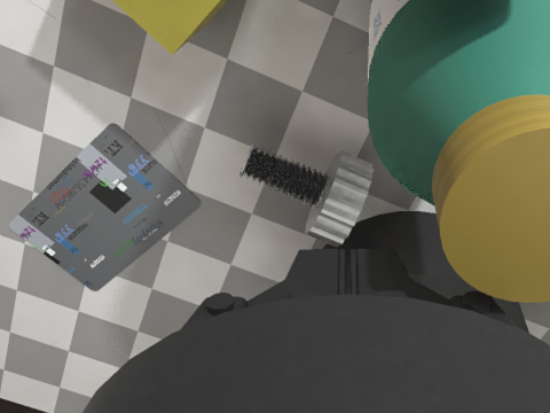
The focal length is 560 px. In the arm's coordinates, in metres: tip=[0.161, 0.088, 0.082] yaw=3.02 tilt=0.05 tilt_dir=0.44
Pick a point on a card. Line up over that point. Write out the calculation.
Card: pixel (104, 209)
Spot straight below the gripper: (360, 78)
Offset right in the picture ≈ -0.122 m
Offset up in the picture ≈ -0.063 m
Picture right, in the arm's axes = (cos(yaw), sin(yaw)) = (cos(3.02), sin(3.02)) = (-0.993, 0.121)
Picture up, in the arm's axes = (-sin(yaw), cos(yaw)) = (-0.121, -0.993)
Move = offset right × picture right + offset up × picture up = -0.122 × (-0.993, 0.121) + (-0.063) × (-0.121, -0.993) = (0.129, 0.048) m
Goal = tip + move = (0.161, 0.088) + (0.129, 0.048) = (0.290, 0.136) m
Length of the move = √(0.129² + 0.048²) = 0.138 m
Lined up already (within 0.02 m)? 0.138 ≥ 0.02, so no
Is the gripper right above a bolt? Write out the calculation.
Bolt: pixel (321, 192)
Spot straight below the gripper: (360, 78)
Offset right in the picture ≈ -0.015 m
Offset up in the picture ≈ -0.039 m
Picture right, in the arm's axes = (cos(yaw), sin(yaw)) = (cos(3.02), sin(3.02)) = (-0.993, 0.121)
Picture up, in the arm's axes = (-sin(yaw), cos(yaw)) = (-0.121, -0.993)
Move = offset right × picture right + offset up × picture up = -0.015 × (-0.993, 0.121) + (-0.039) × (-0.121, -0.993) = (0.020, 0.037) m
Goal = tip + move = (0.161, 0.088) + (0.020, 0.037) = (0.181, 0.125) m
Length of the move = √(0.020² + 0.037²) = 0.042 m
Lined up (within 0.02 m)? 0.042 ≥ 0.02, so no
